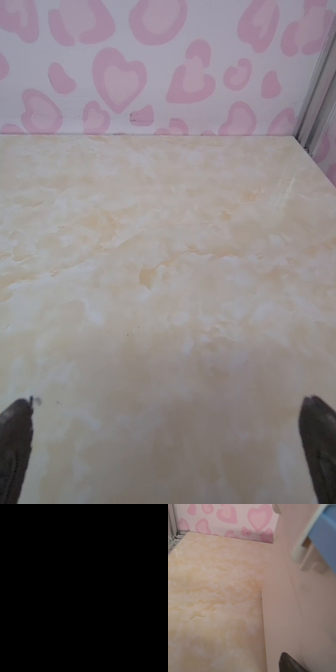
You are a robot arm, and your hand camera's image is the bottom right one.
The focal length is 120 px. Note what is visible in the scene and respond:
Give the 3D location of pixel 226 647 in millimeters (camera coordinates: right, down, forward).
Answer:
(-39, 83, 182)

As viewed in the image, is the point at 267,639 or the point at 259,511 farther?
the point at 259,511

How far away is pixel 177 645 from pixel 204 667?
0.052 meters

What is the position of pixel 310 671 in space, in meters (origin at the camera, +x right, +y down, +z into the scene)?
(0.033, 0.047, 0.087)

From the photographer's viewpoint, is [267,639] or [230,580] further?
[230,580]

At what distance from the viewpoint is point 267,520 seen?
16.32 inches

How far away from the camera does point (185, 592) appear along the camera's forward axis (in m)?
0.224

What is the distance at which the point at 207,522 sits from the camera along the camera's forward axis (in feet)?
1.328

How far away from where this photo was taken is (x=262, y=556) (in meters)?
0.363

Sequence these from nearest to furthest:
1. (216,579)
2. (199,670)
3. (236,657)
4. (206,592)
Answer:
(199,670), (236,657), (206,592), (216,579)

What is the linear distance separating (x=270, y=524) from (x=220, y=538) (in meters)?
0.166

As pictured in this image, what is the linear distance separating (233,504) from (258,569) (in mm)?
216

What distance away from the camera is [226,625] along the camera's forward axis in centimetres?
20.4

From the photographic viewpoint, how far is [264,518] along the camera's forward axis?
41.0 centimetres

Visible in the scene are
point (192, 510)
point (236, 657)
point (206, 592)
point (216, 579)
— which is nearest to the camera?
point (236, 657)

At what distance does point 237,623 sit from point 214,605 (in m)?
0.052

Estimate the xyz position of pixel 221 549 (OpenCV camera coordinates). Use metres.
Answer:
(-0.090, -0.105, 0.349)

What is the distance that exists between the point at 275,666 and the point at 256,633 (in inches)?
2.61

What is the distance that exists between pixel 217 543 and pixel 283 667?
13.67 inches

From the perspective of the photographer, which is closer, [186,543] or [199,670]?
[199,670]

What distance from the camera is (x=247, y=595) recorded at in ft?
0.846

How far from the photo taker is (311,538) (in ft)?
0.232

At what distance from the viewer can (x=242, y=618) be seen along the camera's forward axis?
0.724 feet
